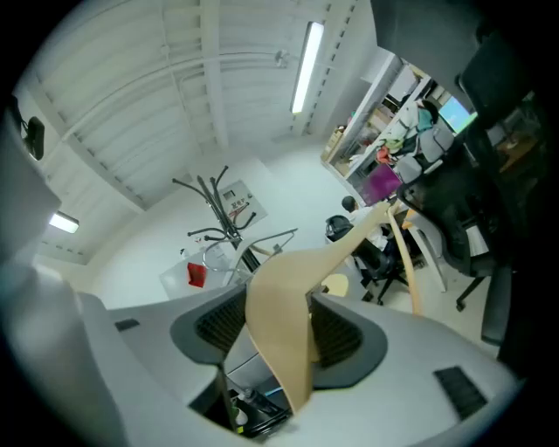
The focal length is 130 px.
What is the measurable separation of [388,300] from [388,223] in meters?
0.84

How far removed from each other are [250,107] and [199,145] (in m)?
0.91

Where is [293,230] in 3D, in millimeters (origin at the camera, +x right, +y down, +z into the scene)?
(64, 45, 616)

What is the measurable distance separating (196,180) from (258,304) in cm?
187.7

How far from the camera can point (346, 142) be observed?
6.216 feet

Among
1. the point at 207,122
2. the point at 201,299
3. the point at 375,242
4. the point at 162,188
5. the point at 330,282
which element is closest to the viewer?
the point at 201,299

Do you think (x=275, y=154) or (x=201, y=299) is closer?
(x=201, y=299)

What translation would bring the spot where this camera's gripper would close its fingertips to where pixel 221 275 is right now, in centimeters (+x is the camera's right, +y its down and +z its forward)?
(-40.5, 33.8, 74.9)

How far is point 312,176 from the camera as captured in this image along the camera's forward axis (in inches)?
81.79

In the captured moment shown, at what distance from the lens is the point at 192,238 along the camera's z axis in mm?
1441

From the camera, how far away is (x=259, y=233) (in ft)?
4.54

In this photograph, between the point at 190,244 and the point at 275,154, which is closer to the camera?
the point at 190,244

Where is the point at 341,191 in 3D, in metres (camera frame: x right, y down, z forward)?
(1.052, -0.488, 2.077)

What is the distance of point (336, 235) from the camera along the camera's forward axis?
122.6 centimetres

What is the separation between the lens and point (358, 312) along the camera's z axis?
6.3 cm

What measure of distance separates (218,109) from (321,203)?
181.3 centimetres

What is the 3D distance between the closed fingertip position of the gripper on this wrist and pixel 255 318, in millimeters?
32

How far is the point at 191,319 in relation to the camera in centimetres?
5.1

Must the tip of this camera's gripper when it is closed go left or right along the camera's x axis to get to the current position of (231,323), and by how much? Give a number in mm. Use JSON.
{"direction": "left", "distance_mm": 28}

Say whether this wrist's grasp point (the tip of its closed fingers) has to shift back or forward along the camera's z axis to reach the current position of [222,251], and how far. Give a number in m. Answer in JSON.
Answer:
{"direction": "forward", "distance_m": 0.845}

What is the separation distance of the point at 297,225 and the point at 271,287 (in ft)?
4.63

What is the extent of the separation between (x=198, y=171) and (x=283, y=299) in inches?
78.07

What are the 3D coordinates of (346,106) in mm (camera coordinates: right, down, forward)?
(1358, -2329, 2008)

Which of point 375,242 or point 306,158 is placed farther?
point 306,158

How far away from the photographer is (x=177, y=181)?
508 millimetres

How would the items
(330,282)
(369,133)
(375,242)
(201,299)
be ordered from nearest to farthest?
1. (201,299)
2. (330,282)
3. (375,242)
4. (369,133)

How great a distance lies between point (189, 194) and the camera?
1.65 meters
